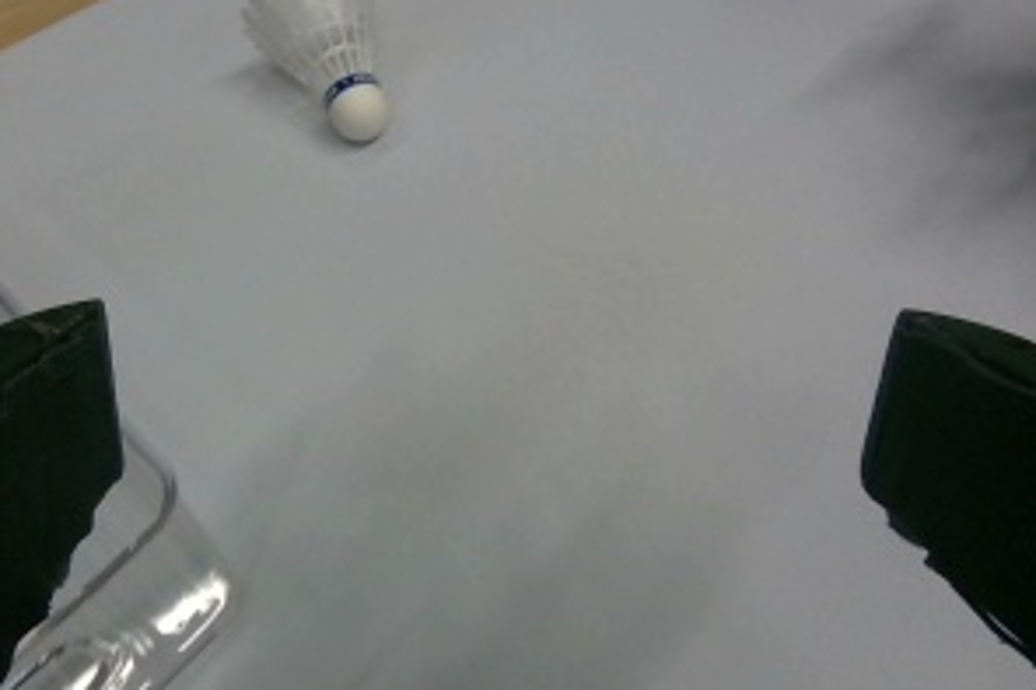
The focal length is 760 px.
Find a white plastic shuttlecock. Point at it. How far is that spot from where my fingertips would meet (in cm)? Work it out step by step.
Where the fingertips would meet: at (485, 355), depth ≈ 11.4 cm
White plastic shuttlecock: at (309, 12), depth ≈ 32.7 cm
Forward = object depth - fingertip depth = 32.7 - 11.4 = 21.3 cm
Right of the fingertips ≈ -5.7 cm
Down from the fingertips ≈ -13.4 cm
Total distance = √(forward² + right² + down²) = √(21.3² + (-5.7)² + (-13.4)²) = 25.8 cm
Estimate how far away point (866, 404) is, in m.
0.26
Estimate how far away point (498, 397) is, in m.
0.26
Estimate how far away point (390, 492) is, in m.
0.24
